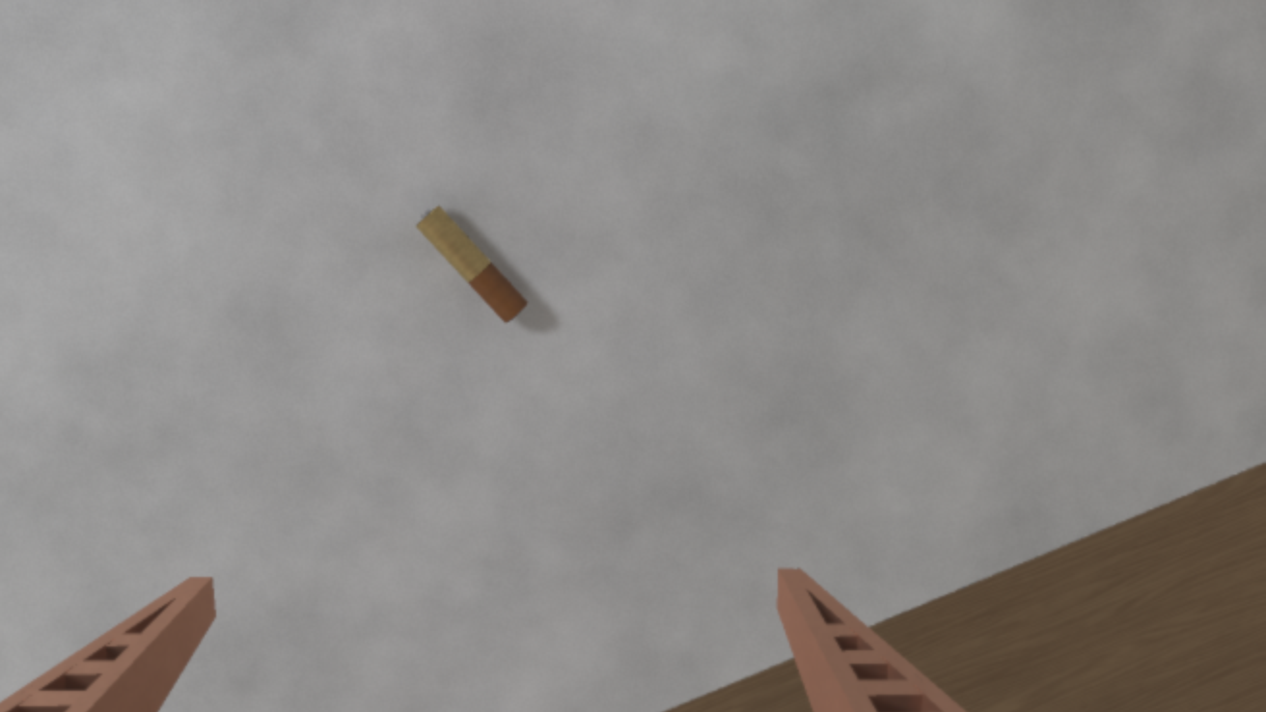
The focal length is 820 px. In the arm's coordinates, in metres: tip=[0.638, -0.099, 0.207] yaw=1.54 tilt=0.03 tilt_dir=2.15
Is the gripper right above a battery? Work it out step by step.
Battery: pixel (471, 263)
Where the gripper would land: (524, 356)
Error right in the picture ≈ -0.016 m
Error up in the picture ≈ 0.035 m
Picture right, in the arm's axes = (cos(yaw), sin(yaw)) = (cos(1.54), sin(1.54)) = (0.031, 1.000)
Picture up, in the arm's axes = (-sin(yaw), cos(yaw)) = (-1.000, 0.031)
Move = error right × picture right + error up × picture up = -0.016 × (0.031, 1.000) + 0.035 × (-1.000, 0.031) = (-0.035, -0.015) m
Goal = tip + move = (0.638, -0.099) + (-0.035, -0.015) = (0.603, -0.114) m
Distance to move = √((-0.035)² + (-0.015)²) = 0.038 m
Lined up (within 0.02 m)? 0.038 ≥ 0.02, so no
